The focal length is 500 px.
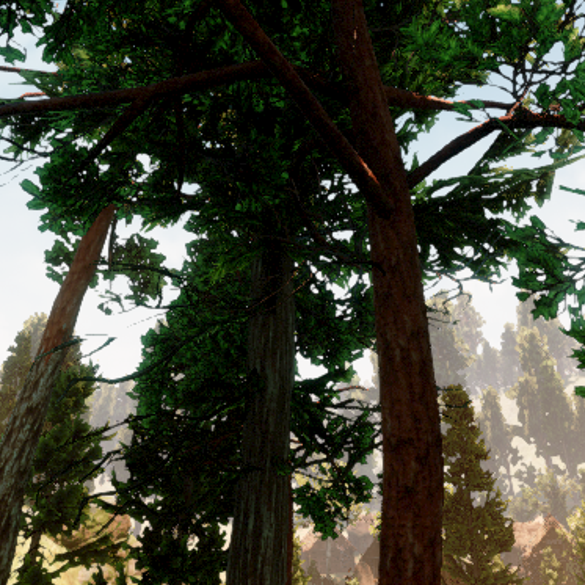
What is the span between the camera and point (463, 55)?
2.97 meters

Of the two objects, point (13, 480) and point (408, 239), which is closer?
point (408, 239)

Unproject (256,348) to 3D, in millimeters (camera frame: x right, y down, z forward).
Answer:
(-892, 1496, 14478)

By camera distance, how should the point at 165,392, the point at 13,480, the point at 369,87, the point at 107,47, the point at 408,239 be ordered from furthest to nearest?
1. the point at 13,480
2. the point at 165,392
3. the point at 107,47
4. the point at 369,87
5. the point at 408,239

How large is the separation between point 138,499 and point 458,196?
65.6ft

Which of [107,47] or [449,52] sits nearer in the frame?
[449,52]

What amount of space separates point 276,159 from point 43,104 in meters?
3.35

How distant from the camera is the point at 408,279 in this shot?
157 inches

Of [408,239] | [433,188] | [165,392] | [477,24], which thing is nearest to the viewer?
[477,24]

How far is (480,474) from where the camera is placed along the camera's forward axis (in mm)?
44636

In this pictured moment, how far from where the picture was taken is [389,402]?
382 cm

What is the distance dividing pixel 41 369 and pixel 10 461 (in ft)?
12.7

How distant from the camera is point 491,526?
141 ft

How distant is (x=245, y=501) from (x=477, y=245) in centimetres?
1124

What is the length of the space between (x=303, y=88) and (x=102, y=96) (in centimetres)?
202

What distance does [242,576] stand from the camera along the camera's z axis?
12.5 m

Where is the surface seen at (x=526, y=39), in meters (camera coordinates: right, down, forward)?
(1.43, -1.54, 2.77)

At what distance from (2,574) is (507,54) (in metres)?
25.3

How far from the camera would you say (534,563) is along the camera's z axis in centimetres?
6597

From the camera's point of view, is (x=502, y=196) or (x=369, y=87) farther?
(x=502, y=196)

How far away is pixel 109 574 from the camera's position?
1873 inches

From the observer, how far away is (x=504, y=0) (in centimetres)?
273

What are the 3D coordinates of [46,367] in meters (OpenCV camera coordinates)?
(-10.85, 3.21, 24.76)
